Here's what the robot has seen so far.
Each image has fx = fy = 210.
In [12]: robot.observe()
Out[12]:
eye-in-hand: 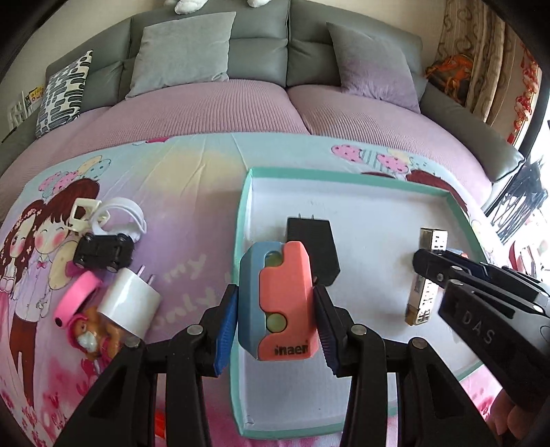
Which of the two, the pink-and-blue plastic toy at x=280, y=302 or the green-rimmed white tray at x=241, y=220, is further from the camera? The green-rimmed white tray
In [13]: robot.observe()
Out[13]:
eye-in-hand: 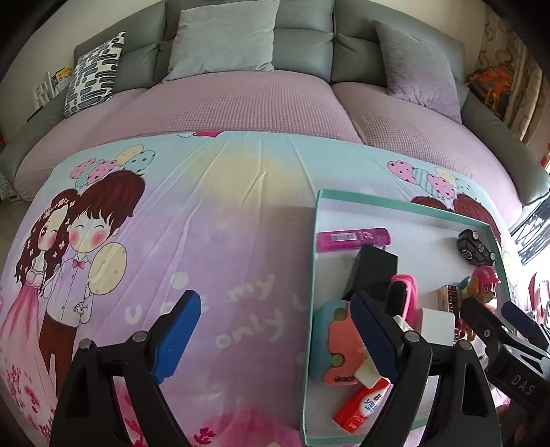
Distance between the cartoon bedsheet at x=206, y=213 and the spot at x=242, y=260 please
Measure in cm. 7.0 centimetres
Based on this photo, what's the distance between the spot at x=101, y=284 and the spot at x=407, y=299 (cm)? 29.3 centimetres
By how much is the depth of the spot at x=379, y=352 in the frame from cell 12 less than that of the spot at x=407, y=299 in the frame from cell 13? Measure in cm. 6.7 centimetres
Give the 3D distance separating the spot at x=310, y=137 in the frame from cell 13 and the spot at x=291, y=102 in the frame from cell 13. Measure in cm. 17.1 centimetres
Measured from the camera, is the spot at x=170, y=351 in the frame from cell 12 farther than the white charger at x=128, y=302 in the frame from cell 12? No
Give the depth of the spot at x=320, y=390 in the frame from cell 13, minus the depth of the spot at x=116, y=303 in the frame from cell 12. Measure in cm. 2.2 centimetres
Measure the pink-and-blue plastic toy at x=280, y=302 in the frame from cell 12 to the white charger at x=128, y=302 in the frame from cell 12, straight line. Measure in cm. 11.0 centimetres
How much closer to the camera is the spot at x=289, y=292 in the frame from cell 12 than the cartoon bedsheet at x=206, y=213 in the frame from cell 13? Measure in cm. 11.6 centimetres
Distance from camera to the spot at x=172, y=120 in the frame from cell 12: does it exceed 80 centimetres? No
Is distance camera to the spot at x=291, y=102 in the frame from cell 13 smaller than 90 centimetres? Yes
